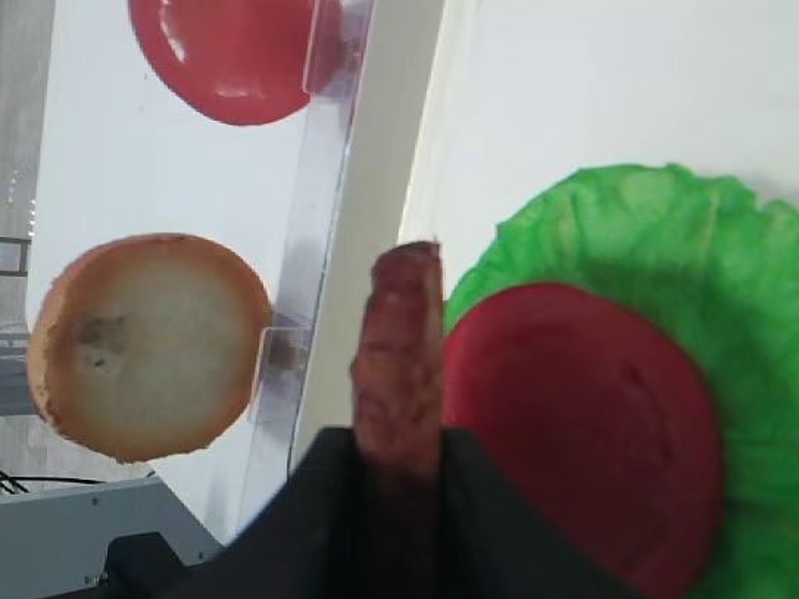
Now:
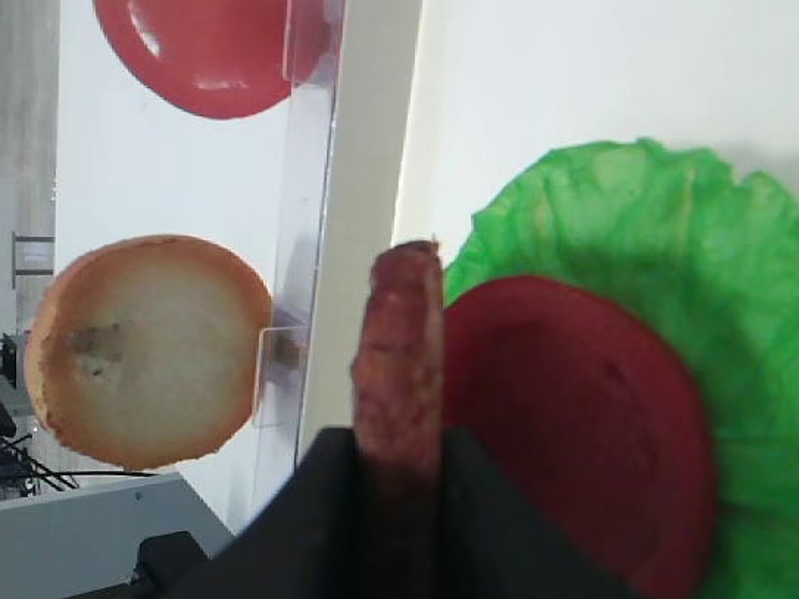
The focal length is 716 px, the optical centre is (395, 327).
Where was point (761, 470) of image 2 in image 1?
[767, 469]
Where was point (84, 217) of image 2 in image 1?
[66, 214]
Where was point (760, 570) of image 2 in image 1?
[761, 561]
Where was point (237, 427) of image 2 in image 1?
[228, 424]
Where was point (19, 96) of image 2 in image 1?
out of view
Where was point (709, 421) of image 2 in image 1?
[719, 424]
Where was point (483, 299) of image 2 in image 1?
[505, 305]
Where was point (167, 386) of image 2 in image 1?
[165, 381]
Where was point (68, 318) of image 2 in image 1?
[75, 307]
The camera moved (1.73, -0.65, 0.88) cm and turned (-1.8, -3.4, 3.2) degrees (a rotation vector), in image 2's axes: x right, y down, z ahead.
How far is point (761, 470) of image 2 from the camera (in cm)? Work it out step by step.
In image 1: (767, 469)
Lens distortion: small
Corrected for the turn = (767, 469) rotated by (1.8, 3.4, -3.2) degrees = (828, 427)
Disparity in x = 828 - 761 = 67 px
Pixels from centre = 828 - 395 = 433 px
Depth = (focal length * move right - pixels from centre * move ahead) / disparity = (716 * 1.73 - 433 * 0.88) / 67 = (1238.68 - 381.04) / 67 = 857.64 / 67 = 12.8 cm
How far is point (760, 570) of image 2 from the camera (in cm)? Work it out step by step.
In image 1: (761, 561)
Lens distortion: small
Corrected for the turn = (761, 561) rotated by (1.8, 3.4, -3.2) degrees = (825, 521)
Disparity in x = 825 - 760 = 65 px
Pixels from centre = 825 - 395 = 430 px
Depth = (focal length * move right - pixels from centre * move ahead) / disparity = (716 * 1.73 - 430 * 0.88) / 65 = (1238.68 - 378.4) / 65 = 860.28 / 65 = 13.2 cm
